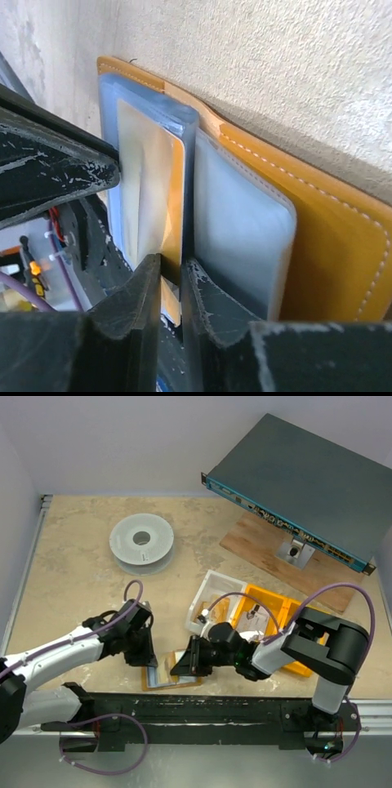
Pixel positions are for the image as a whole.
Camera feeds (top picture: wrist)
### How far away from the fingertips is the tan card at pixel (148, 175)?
3.9 cm

